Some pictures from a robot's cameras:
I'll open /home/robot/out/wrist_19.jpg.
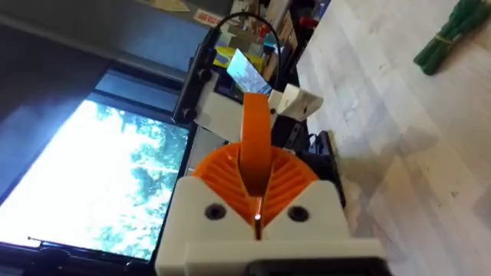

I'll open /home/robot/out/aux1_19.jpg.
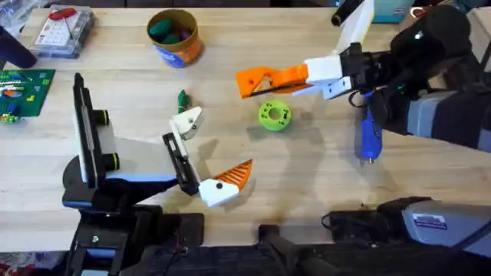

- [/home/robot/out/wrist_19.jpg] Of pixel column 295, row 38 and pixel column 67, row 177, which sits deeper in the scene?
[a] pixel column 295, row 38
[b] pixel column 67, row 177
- [b] pixel column 67, row 177
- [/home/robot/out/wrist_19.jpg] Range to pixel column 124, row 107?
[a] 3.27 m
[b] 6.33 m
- [a] 3.27 m
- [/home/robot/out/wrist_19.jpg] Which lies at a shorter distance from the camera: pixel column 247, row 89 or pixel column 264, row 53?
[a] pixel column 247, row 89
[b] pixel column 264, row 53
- [a] pixel column 247, row 89
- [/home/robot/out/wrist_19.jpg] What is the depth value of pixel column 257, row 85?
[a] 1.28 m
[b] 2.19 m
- [a] 1.28 m
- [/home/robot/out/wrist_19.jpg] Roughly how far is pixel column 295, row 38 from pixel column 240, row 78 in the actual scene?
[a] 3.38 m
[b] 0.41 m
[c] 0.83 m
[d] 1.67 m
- [b] 0.41 m
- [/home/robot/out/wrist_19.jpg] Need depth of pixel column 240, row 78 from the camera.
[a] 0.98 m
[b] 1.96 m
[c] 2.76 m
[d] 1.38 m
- [d] 1.38 m
